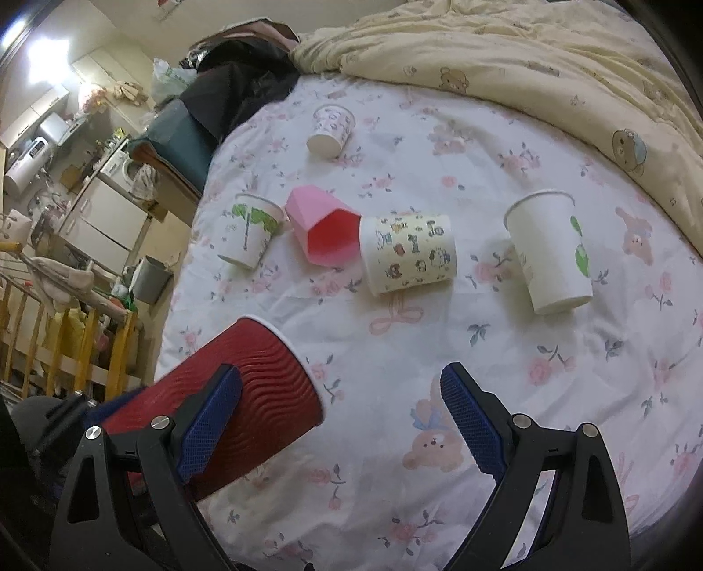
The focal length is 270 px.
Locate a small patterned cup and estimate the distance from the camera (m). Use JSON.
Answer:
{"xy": [330, 130], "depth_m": 0.339}

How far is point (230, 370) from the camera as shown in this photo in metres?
0.105

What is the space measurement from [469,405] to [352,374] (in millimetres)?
150

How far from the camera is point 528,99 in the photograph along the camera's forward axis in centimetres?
22.0

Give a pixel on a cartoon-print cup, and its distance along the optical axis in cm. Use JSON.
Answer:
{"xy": [409, 253], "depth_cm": 19.3}

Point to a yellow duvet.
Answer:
[527,66]

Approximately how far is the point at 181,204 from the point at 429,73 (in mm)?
882

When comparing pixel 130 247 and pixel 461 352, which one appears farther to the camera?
pixel 130 247

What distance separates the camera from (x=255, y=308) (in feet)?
0.989

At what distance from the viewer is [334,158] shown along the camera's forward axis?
380 mm

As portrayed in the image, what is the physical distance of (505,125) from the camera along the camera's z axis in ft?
0.828

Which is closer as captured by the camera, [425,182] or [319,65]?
[425,182]

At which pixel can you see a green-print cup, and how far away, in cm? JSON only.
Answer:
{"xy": [251, 235], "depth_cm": 30.3}

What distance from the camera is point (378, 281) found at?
207 mm

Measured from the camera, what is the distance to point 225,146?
54.1cm

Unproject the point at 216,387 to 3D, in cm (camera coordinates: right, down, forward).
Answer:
(-4.8, 3.7, 9.3)

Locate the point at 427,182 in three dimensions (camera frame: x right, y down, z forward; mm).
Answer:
(102, -129, 288)

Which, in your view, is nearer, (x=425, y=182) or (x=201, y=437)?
(x=201, y=437)

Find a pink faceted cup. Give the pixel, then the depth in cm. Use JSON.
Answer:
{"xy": [321, 231], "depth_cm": 24.8}

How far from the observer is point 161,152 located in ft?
1.384

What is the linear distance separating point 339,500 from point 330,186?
36.1 centimetres

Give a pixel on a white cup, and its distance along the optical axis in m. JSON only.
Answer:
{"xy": [549, 251], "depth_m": 0.146}

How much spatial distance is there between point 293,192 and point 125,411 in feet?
0.902
